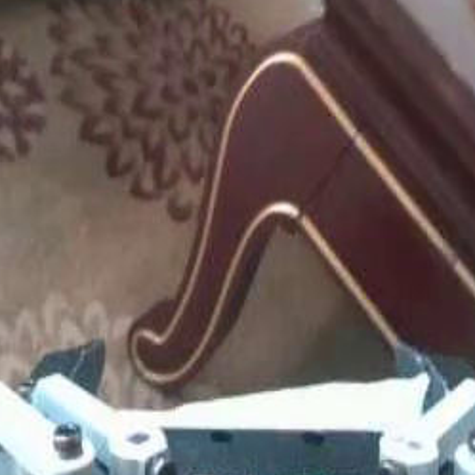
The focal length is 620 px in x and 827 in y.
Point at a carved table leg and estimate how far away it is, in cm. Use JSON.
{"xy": [279, 147], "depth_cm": 62.5}
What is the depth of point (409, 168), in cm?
55.4
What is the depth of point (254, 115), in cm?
63.3
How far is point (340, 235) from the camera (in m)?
0.60
